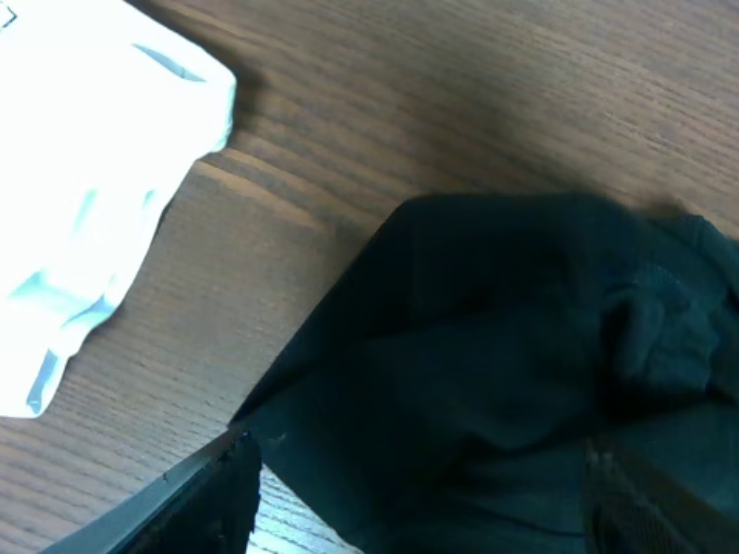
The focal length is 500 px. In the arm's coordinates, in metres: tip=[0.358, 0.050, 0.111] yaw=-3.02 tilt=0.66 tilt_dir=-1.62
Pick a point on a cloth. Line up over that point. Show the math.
Cloth: pixel (76, 102)
Spot straight below the gripper: (374, 413)
Error right in the picture ≈ -0.114 m
Error up in the picture ≈ 0.113 m
Picture right, in the arm's axes = (cos(yaw), sin(yaw)) = (cos(-3.02), sin(-3.02)) = (-0.993, -0.121)
Picture up, in the arm's axes = (-sin(yaw), cos(yaw)) = (0.121, -0.993)
Move = error right * picture right + error up * picture up = -0.114 * (-0.993, -0.121) + 0.113 * (0.121, -0.993) = (0.127, -0.098) m
Target = tip + move = (0.358, 0.050) + (0.127, -0.098) = (0.485, -0.048) m
Length of the move = sqrt(0.127^2 + (-0.098)^2) = 0.160 m
Lined up before the move (within 0.02 m)? 0.160 >= 0.02, so no
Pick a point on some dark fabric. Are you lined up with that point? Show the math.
Dark fabric: pixel (535, 323)
Spot straight below the gripper: (374, 413)
Error right in the picture ≈ 0.067 m
Error up in the picture ≈ 0.036 m
Picture right, in the arm's axes = (cos(yaw), sin(yaw)) = (cos(-3.02), sin(-3.02)) = (-0.993, -0.121)
Picture up, in the arm's axes = (-sin(yaw), cos(yaw)) = (0.121, -0.993)
Move = error right * picture right + error up * picture up = 0.067 * (-0.993, -0.121) + 0.036 * (0.121, -0.993) = (-0.062, -0.044) m
Target = tip + move = (0.358, 0.050) + (-0.062, -0.044) = (0.296, 0.006) m
Length of the move = sqrt((-0.062)^2 + (-0.044)^2) = 0.076 m
Lined up (within 0.02 m)? 0.076 >= 0.02, so no
